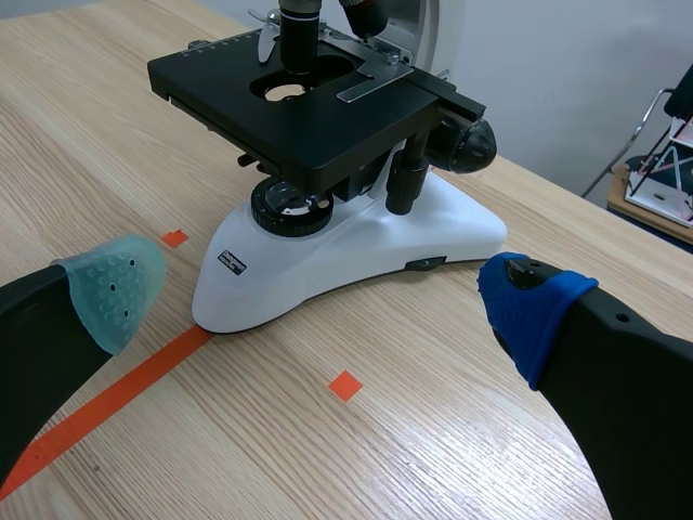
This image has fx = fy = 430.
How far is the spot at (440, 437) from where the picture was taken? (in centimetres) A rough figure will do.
Around 31 centimetres.
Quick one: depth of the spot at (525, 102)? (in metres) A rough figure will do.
Around 1.33 metres.
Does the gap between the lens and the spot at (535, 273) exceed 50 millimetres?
Yes.
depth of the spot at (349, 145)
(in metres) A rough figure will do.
Around 0.22 metres.
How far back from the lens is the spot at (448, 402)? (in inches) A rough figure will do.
Around 13 inches.
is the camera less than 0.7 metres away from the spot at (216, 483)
Yes.
